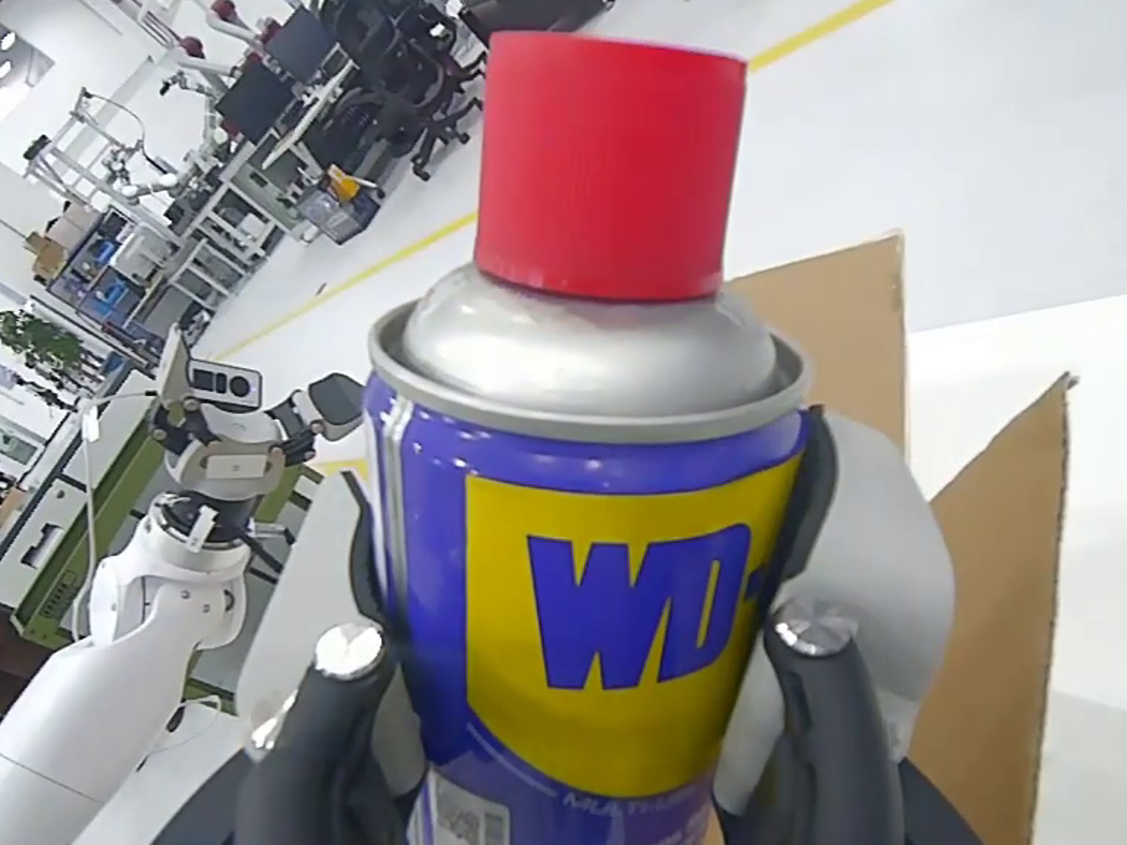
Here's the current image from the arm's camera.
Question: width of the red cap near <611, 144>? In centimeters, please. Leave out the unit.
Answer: 2.9

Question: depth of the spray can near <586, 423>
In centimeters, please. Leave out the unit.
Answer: 7.5

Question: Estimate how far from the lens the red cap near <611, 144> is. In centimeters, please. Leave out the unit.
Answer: 7.4

